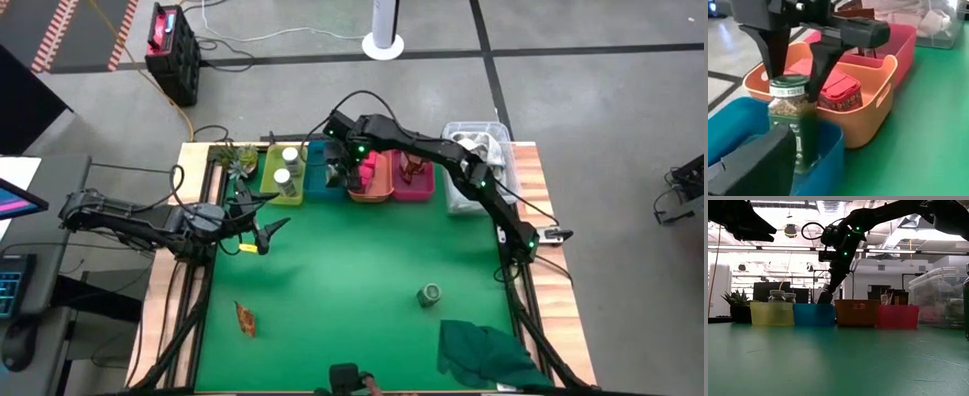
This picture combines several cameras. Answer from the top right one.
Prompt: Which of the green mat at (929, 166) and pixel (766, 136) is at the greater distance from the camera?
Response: The green mat at (929, 166) is the farther one.

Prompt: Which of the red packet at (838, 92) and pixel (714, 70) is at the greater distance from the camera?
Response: Pixel (714, 70) is the farther one.

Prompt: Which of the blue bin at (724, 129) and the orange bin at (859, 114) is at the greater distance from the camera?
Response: The blue bin is the farther one.

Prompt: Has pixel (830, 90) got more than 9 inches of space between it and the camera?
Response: Yes.

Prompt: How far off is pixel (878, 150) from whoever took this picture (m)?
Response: Its depth is about 0.422 metres.

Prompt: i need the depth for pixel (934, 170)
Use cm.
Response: Pixel (934, 170) sits about 37.8 centimetres away.

